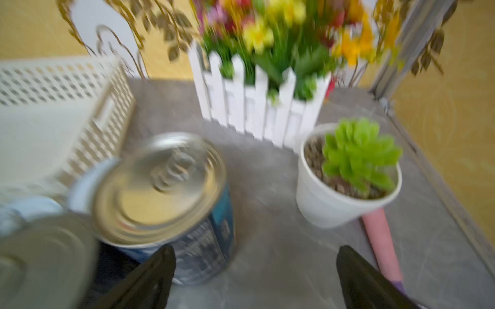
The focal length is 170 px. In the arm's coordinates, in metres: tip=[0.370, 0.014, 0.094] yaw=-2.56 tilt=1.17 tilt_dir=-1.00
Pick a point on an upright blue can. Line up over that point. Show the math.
Upright blue can: at (161, 187)
Spot straight below the gripper: (249, 280)
Error right in the image: about -0.056 m
Error up in the image: about 0.031 m
Image right, in the arm's axes = (cos(yaw), sin(yaw)) = (cos(-2.56), sin(-2.56)) = (-0.836, -0.549)
Image up, in the arm's axes = (-sin(yaw), cos(yaw)) = (0.549, -0.836)
Move = error right * image right + error up * image up = -0.056 * (-0.836, -0.549) + 0.031 * (0.549, -0.836) = (0.064, 0.005) m
New position = tip + move = (0.370, 0.014) + (0.064, 0.005) = (0.434, 0.019) m
Distance to move = sqrt(0.064^2 + 0.005^2) = 0.064 m
Lined up before the move (within 0.02 m)? 0.064 >= 0.02, so no
